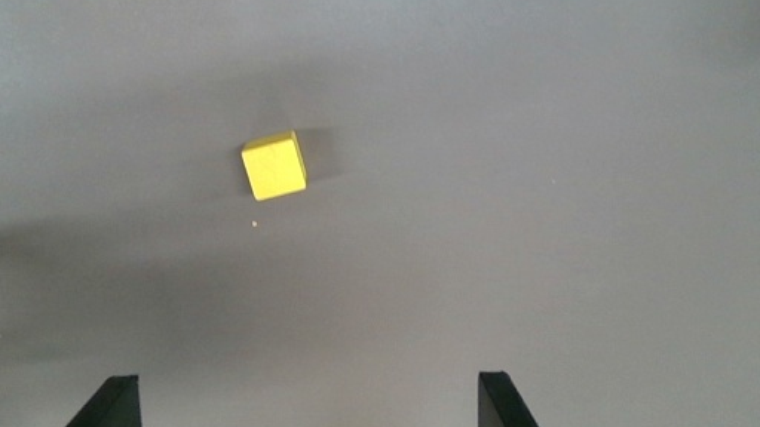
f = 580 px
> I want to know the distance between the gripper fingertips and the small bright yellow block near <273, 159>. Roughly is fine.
approximately 0.38 m
